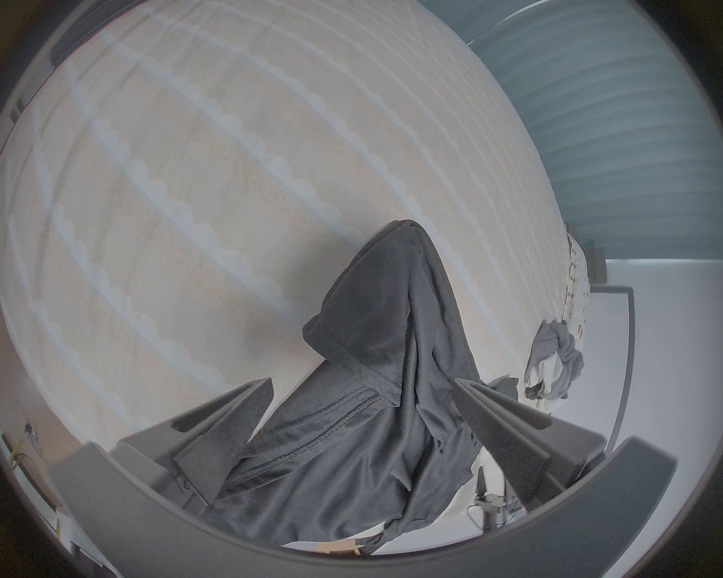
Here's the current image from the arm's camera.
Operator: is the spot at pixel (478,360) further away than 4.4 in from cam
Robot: Yes.
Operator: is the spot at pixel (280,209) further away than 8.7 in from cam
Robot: No.
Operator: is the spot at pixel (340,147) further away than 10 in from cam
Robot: No.
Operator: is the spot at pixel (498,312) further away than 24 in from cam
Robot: No.
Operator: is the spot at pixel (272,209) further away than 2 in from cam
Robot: Yes.
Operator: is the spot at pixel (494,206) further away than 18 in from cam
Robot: No.
